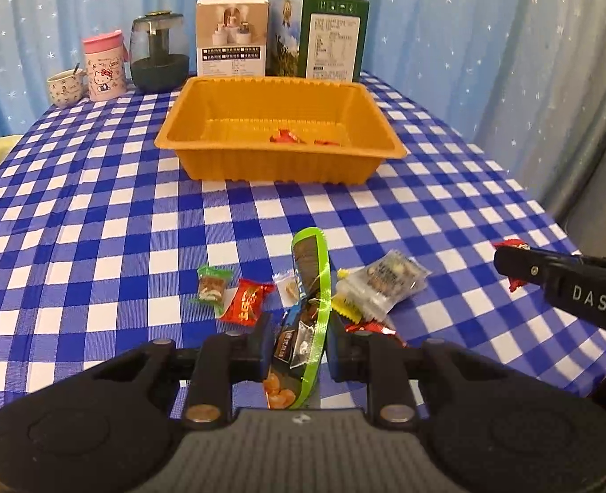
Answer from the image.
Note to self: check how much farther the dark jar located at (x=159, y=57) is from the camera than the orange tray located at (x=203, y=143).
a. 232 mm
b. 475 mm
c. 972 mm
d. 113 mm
a
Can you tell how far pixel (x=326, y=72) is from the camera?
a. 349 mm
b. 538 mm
b
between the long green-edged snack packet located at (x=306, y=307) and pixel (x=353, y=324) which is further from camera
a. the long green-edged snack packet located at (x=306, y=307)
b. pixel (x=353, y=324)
b
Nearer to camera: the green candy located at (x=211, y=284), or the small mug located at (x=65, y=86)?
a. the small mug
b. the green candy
b
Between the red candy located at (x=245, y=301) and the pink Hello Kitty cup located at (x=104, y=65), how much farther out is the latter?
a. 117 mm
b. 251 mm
b
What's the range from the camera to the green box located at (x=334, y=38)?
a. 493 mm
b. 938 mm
a
